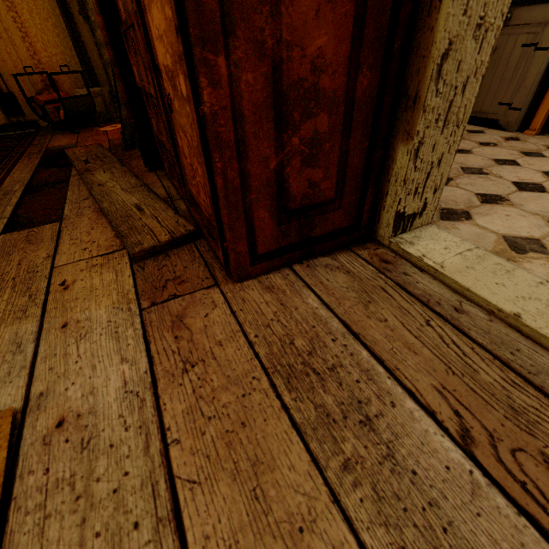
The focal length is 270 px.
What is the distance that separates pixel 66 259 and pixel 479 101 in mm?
3112

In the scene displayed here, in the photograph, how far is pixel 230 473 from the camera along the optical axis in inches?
19.2

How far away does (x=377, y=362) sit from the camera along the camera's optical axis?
65 centimetres

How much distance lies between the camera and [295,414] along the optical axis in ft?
1.84

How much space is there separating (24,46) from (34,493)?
4.12 metres

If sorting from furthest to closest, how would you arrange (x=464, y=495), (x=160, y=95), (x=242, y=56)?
(x=160, y=95)
(x=242, y=56)
(x=464, y=495)

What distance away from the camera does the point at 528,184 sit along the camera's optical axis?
140cm

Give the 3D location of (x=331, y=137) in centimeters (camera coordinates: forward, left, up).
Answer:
(75, -16, 37)

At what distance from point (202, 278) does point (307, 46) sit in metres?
0.67

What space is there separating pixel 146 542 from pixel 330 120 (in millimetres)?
937

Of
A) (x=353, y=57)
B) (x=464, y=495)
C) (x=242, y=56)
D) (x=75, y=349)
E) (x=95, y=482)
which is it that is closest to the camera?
(x=464, y=495)

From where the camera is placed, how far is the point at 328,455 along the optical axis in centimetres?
50

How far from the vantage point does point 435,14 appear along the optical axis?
0.64m

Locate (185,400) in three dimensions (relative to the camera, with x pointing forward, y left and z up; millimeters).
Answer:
(593, 192, -272)

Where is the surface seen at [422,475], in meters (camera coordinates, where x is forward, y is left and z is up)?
(0.47, -0.26, -0.35)

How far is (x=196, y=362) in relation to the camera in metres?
0.66

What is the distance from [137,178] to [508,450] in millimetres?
1808

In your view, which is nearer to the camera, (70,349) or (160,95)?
(70,349)

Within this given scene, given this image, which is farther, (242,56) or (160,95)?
(160,95)

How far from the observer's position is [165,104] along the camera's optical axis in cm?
98

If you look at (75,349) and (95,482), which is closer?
(95,482)

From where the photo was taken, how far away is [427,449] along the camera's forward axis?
1.65 ft

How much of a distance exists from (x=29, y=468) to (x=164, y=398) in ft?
0.81
